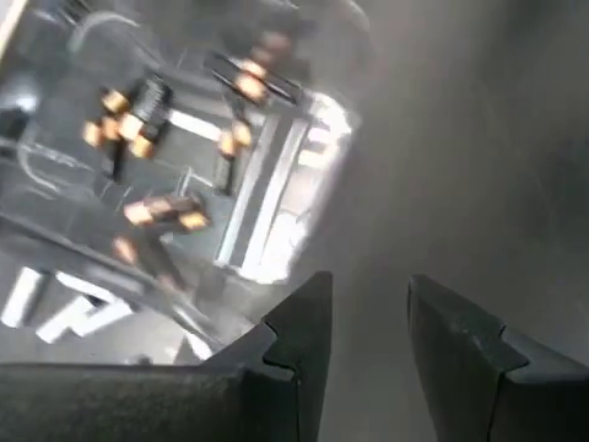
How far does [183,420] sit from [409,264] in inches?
10.16

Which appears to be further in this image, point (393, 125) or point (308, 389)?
point (393, 125)

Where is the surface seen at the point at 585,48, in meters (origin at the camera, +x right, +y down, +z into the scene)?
(0.218, -0.129, 0.276)

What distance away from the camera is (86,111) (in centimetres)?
31.8

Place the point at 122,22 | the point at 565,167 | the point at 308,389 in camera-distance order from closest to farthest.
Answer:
1. the point at 308,389
2. the point at 565,167
3. the point at 122,22

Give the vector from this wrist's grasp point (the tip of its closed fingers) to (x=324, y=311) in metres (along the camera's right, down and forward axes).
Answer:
(-0.015, -0.001, -0.024)

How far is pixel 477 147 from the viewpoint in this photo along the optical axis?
279 millimetres

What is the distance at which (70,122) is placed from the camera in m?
0.319

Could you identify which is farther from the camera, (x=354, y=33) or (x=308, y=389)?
(x=354, y=33)

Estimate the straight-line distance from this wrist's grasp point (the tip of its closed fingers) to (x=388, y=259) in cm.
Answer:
17.8

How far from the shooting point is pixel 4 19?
13.11 inches

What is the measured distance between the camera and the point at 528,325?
0.262 metres

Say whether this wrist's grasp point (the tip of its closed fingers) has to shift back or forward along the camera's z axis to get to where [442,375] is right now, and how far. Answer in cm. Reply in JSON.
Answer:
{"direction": "back", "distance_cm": 3.1}

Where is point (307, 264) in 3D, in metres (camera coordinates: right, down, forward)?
(0.010, 0.031, 0.286)

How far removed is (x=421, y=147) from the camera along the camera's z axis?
28.4 cm

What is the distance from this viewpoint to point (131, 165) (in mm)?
308

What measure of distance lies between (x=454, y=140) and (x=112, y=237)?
0.261m

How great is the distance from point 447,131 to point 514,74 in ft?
0.222

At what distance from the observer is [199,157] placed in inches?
11.94

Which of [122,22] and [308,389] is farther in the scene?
[122,22]

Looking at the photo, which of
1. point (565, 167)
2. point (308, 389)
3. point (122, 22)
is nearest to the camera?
point (308, 389)

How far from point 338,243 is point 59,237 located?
20.7 centimetres

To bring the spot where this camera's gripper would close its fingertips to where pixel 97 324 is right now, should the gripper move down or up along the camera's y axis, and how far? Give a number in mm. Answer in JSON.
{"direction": "down", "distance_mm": 54}

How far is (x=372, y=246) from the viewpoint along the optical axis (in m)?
0.282

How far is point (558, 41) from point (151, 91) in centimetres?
30.9

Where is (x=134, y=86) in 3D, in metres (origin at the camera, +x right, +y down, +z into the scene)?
(-0.121, -0.102, 0.316)

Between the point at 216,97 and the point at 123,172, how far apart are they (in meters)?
0.089
